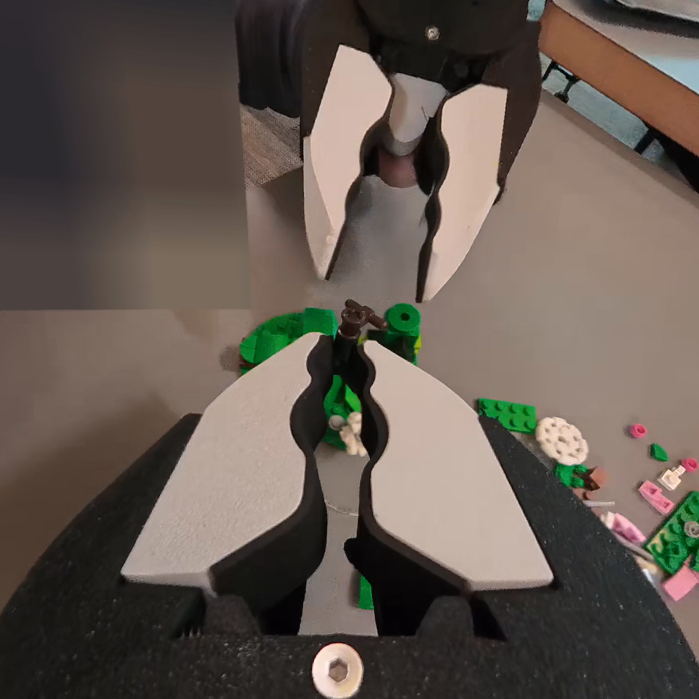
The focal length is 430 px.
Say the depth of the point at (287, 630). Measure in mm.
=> 173 mm
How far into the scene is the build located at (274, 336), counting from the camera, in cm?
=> 22.4 cm
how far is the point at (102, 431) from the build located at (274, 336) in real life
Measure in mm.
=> 96 mm
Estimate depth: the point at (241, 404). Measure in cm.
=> 9.6 cm
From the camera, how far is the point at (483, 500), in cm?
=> 7.4 cm
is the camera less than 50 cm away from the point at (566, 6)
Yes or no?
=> yes
